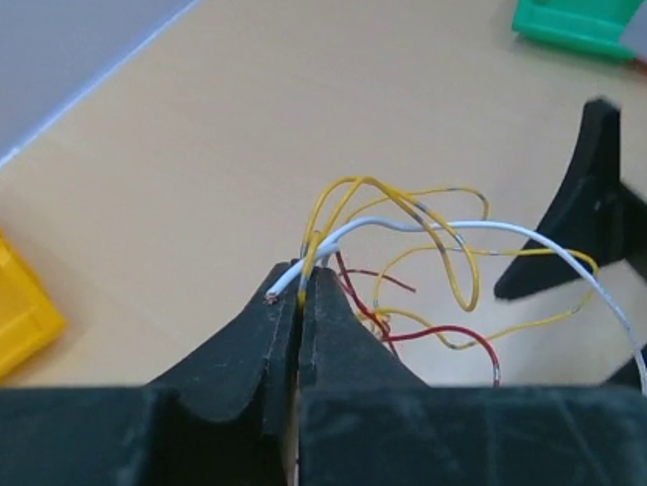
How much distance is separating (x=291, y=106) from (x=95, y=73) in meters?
0.229

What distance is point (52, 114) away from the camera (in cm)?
63.4

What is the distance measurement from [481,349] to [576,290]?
0.090m

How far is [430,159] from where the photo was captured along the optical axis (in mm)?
551

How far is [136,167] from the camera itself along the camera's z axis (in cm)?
58.4

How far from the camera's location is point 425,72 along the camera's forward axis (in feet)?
2.022

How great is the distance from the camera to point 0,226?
1.837 feet

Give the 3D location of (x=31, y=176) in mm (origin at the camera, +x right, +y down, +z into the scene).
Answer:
(-285, -65, 592)

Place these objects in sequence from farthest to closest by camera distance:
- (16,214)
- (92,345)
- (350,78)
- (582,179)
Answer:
1. (350,78)
2. (16,214)
3. (92,345)
4. (582,179)

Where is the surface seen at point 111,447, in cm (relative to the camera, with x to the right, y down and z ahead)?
(-1.1, 1.1, 3.3)

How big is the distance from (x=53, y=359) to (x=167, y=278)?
0.106 metres

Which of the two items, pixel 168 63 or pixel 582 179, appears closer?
pixel 582 179

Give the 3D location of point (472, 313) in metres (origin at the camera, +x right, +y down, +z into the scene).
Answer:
(0.112, 0.053, 0.463)

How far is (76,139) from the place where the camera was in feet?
2.013

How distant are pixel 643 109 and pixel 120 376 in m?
0.514

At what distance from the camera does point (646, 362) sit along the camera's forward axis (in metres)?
0.253

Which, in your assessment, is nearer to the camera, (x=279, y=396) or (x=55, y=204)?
(x=279, y=396)

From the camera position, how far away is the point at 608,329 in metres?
0.444

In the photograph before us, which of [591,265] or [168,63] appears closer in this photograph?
[591,265]

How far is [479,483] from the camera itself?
0.031 m

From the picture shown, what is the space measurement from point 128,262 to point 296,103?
8.96 inches

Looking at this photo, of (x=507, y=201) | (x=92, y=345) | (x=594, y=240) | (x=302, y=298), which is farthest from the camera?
(x=507, y=201)

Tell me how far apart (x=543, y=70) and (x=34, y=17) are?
500 millimetres
